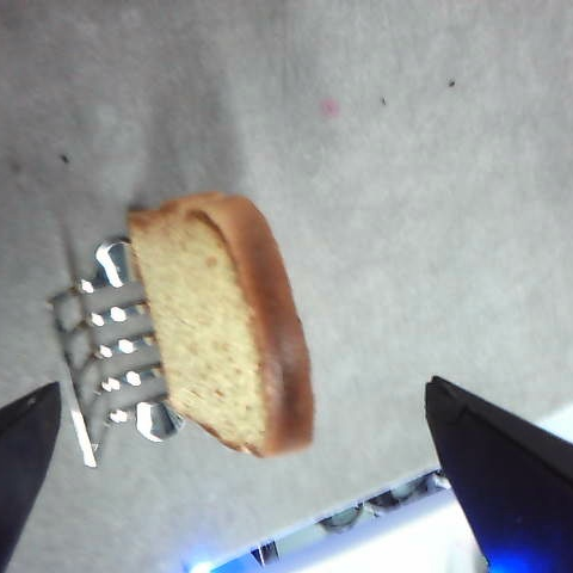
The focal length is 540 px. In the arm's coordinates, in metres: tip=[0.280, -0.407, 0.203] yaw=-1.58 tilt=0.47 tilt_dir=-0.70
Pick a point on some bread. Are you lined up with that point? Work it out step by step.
Bread: at (208, 259)
Spot straight below the gripper: (146, 333)
Offset right in the picture: about 0.009 m
Offset up in the picture: about 0.037 m
Picture right, in the arm's axes = (cos(yaw), sin(yaw)) = (cos(-1.58), sin(-1.58)) = (-0.009, -1.000)
Picture up, in the arm's axes = (-sin(yaw), cos(yaw)) = (1.000, -0.009)
Move = offset right * picture right + offset up * picture up = 0.009 * (-0.009, -1.000) + 0.037 * (1.000, -0.009) = (0.037, -0.009) m
Target = tip + move = (0.280, -0.407) + (0.037, -0.009) = (0.317, -0.416) m
Distance to move = sqrt(0.037^2 + (-0.009)^2) = 0.038 m
Lined up (within 0.02 m)? 0.038 >= 0.02, so no
